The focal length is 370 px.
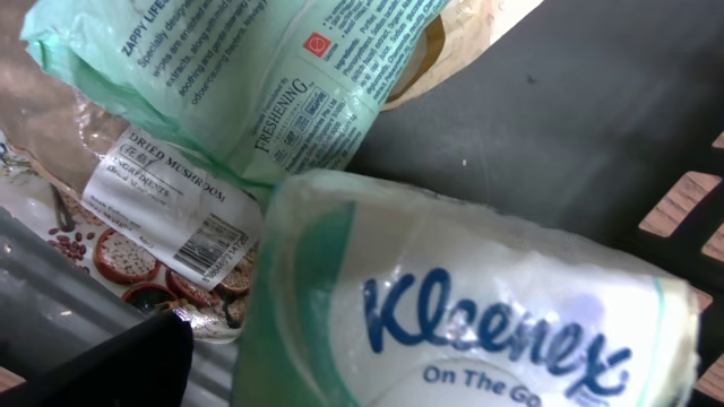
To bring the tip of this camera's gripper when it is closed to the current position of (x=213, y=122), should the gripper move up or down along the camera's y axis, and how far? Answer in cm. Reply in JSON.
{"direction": "up", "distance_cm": 5.3}

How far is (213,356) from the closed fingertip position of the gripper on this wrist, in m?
0.098

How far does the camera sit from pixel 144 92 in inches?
3.14

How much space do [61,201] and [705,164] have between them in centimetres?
21.4

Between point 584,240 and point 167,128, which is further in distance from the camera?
point 584,240

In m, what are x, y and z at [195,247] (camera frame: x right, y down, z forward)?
(-0.054, 0.014, 0.118)

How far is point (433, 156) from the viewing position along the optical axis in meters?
0.144

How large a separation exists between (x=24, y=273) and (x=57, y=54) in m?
0.121

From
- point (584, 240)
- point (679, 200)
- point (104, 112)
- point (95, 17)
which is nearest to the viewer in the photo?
point (95, 17)

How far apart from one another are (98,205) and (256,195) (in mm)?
53

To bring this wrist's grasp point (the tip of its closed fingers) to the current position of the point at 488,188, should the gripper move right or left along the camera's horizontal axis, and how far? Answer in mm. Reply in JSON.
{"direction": "right", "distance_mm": 51}

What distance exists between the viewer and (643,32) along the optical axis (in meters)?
0.136

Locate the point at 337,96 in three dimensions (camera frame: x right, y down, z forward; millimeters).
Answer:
(-7, -28, 94)

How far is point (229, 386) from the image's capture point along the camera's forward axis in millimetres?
164

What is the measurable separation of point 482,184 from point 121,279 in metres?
0.137

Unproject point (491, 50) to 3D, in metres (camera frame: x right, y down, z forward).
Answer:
(0.048, -0.057, 0.136)

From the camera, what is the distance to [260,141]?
0.296 feet

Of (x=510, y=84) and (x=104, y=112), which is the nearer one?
(x=104, y=112)

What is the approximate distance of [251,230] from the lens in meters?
0.117

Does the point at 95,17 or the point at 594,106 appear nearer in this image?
the point at 95,17

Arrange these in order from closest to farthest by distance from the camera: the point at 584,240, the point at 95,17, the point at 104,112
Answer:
the point at 95,17
the point at 104,112
the point at 584,240

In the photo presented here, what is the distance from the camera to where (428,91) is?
0.452 feet

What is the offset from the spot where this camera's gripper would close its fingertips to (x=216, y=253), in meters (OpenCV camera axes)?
(-0.047, -0.017, 0.025)

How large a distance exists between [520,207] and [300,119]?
0.330ft

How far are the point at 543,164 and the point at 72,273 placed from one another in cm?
19.8

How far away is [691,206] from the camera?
0.120 metres

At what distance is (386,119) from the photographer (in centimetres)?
13.9
